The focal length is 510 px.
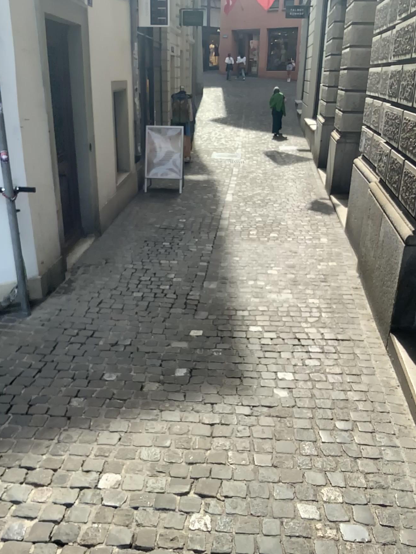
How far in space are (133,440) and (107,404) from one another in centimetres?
37

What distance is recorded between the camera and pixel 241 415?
108 inches

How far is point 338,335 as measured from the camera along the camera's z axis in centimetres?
379

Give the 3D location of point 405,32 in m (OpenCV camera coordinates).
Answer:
(1.44, -1.78, 3.75)

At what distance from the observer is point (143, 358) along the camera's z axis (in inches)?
132

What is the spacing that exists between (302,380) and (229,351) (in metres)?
0.58

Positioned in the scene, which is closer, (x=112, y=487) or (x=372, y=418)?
(x=112, y=487)

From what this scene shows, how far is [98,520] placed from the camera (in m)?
2.00

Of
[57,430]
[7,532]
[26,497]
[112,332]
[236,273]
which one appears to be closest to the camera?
[7,532]

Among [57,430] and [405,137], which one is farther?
[405,137]

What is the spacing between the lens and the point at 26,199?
12.4 feet

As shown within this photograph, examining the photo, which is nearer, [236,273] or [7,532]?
[7,532]

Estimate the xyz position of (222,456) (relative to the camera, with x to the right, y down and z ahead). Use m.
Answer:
(0.07, 0.85, 2.41)

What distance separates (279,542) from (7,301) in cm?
283

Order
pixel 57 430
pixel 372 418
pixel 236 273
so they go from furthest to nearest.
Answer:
pixel 236 273
pixel 372 418
pixel 57 430

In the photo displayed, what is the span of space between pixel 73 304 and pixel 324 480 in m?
2.59

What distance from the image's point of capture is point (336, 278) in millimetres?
4974

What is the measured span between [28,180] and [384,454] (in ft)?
9.86

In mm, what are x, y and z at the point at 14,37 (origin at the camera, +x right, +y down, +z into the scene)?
(-1324, -1642, 3481)

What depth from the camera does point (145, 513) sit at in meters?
2.04

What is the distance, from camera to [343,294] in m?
4.58

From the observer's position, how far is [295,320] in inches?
158

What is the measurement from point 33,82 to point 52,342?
1926 mm
